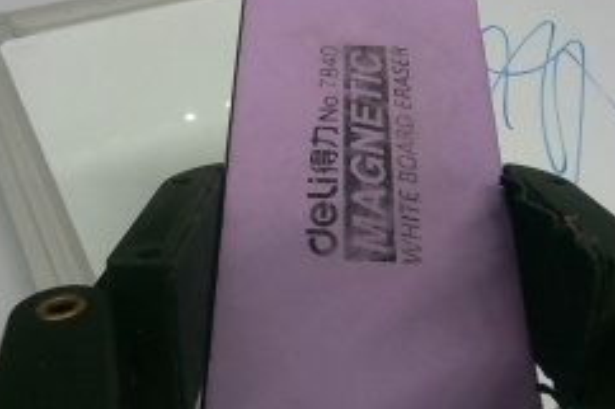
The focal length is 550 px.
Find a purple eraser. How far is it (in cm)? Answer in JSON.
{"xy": [372, 384], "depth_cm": 8.3}
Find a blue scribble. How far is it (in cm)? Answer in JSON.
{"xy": [557, 115], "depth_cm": 25.7}
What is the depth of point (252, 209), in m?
0.093
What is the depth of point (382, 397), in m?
0.082
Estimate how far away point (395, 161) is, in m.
0.098
